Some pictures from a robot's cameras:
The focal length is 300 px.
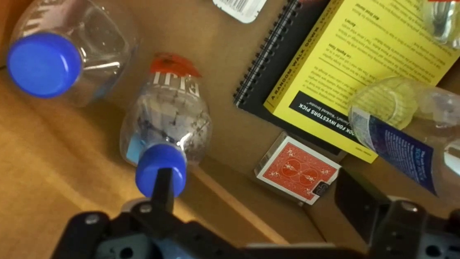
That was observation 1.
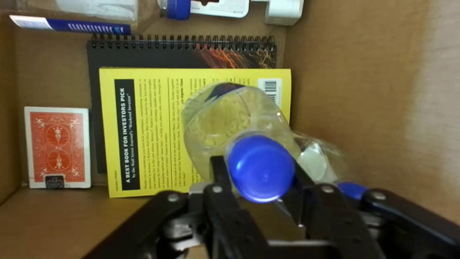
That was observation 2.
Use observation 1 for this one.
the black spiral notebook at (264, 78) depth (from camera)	32.9cm
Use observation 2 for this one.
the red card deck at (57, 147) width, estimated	6.6cm
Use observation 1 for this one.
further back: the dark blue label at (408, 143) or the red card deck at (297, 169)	The red card deck
